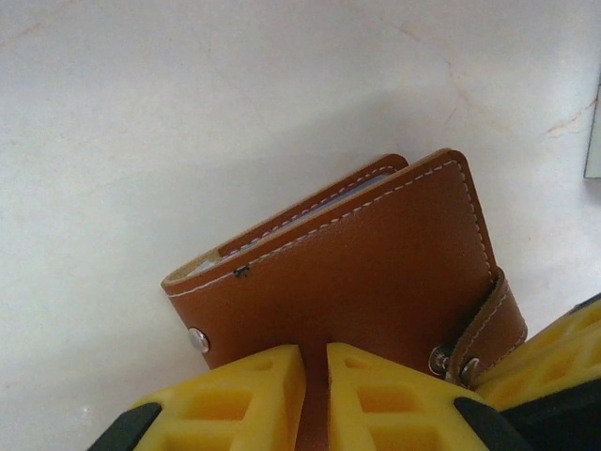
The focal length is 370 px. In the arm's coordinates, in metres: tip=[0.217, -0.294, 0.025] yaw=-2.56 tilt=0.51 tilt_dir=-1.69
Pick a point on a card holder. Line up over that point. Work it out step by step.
Card holder: at (366, 272)
Spot straight below the gripper: (307, 362)
Gap right in the picture ≈ 0.015 m
Gap up in the picture ≈ 0.023 m
Picture right, in the arm's axes = (cos(yaw), sin(yaw)) = (cos(-2.56), sin(-2.56)) = (-0.836, -0.549)
Picture up, in the arm's axes = (-sin(yaw), cos(yaw)) = (0.549, -0.836)
Move = gap right × picture right + gap up × picture up = 0.015 × (-0.836, -0.549) + 0.023 × (0.549, -0.836) = (0.000, -0.027) m
Goal = tip + move = (0.217, -0.294) + (0.000, -0.027) = (0.217, -0.321) m
Distance to move = √(0.000² + (-0.027)²) = 0.027 m
Lined up before the move (within 0.02 m)? 0.027 ≥ 0.02, so no
